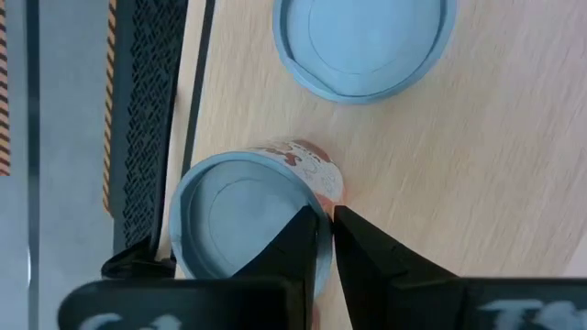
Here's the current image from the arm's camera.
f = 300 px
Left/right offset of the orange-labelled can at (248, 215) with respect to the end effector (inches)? 1.1 left
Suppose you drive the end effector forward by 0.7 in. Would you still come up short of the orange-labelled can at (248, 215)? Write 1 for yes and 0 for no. 0
